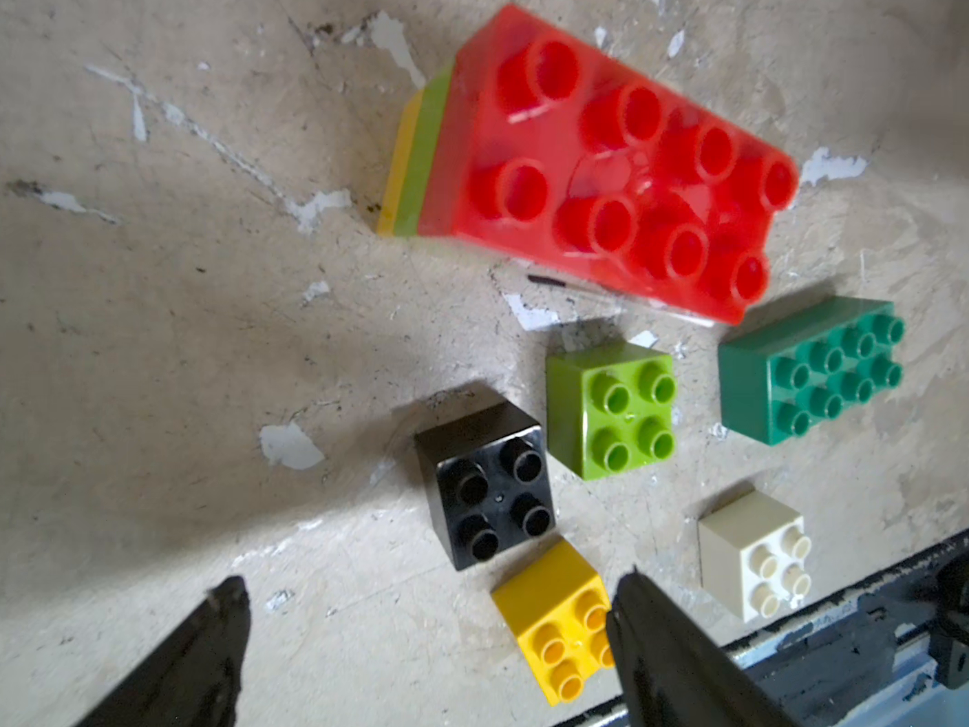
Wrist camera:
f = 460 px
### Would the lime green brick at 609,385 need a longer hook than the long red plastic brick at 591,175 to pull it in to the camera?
yes

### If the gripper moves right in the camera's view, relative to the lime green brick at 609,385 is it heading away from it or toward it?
toward it

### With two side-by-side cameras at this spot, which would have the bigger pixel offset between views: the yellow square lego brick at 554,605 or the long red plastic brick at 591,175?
the long red plastic brick

